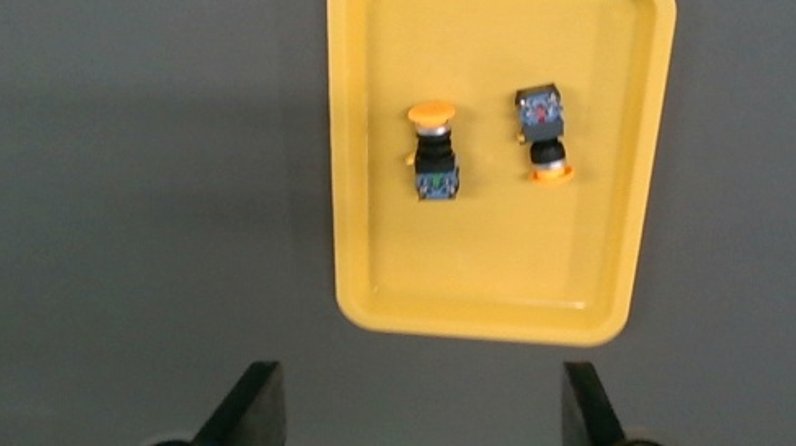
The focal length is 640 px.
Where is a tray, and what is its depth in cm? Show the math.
Pixel: (520, 260)
Edge pixels: (332, 141), (652, 158)
Size in the image = √((652 - 332)² + (158 - 141)²) = 320 px
True size ≈ 26.4 cm
Distance from the camera = focal length × true size / size in the image = 640 × 26.4 / 320 = 52.8 cm
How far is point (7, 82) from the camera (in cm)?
56.1
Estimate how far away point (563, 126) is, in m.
0.512
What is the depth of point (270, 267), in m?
0.608
